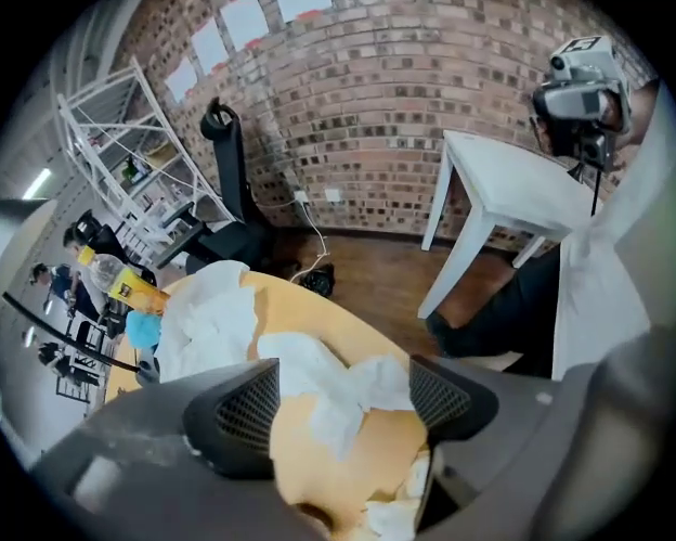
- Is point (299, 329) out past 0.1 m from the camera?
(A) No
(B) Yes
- (B)
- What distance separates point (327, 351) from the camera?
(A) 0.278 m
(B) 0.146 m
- (B)
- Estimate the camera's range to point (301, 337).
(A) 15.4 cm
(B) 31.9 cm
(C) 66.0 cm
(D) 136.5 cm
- (A)
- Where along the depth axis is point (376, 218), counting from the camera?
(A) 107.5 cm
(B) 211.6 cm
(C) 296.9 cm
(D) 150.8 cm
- (A)
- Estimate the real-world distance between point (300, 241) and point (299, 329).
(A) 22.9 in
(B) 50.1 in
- (B)
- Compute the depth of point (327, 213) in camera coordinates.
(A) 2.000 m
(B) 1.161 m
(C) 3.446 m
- (B)
